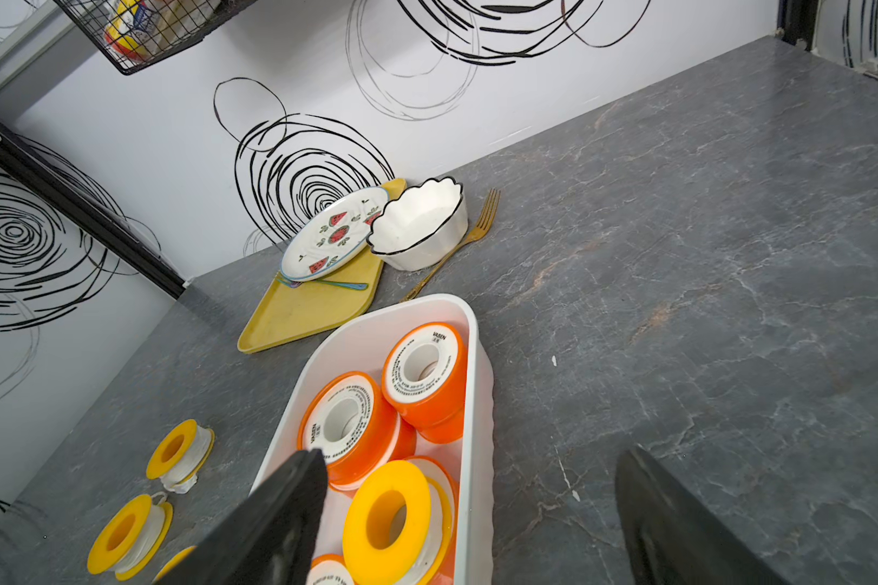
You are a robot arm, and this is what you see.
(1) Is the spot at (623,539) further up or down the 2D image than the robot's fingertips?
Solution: down
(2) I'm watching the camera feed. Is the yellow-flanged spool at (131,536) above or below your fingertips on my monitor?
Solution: below
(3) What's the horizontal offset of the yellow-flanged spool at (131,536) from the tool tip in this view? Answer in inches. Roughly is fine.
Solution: left: 12 in
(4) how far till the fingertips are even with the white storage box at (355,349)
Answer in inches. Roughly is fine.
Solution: about 8 in
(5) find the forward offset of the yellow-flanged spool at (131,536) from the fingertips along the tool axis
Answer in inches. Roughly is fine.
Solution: about 5 in
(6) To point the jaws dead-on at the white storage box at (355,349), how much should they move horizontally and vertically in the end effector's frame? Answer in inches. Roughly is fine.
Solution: left: 4 in, then down: 5 in
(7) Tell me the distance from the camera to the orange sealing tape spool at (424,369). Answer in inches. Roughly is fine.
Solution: about 11 in
